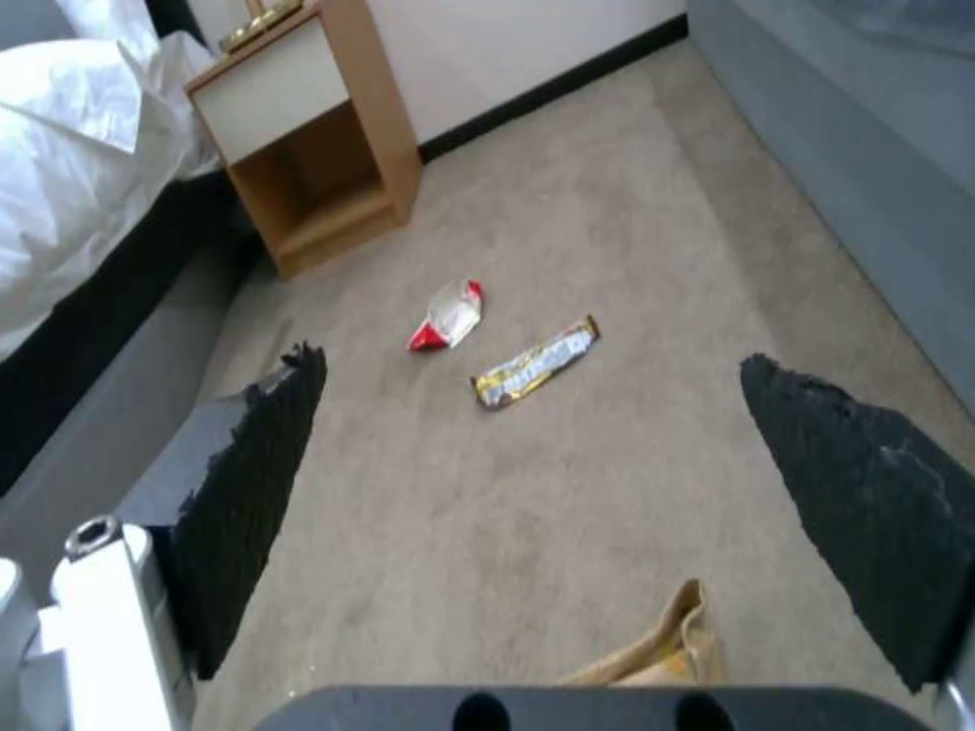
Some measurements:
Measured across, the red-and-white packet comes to 85 mm.
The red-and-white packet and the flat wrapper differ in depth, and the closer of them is the flat wrapper.
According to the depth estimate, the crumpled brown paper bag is 410 mm from the camera.
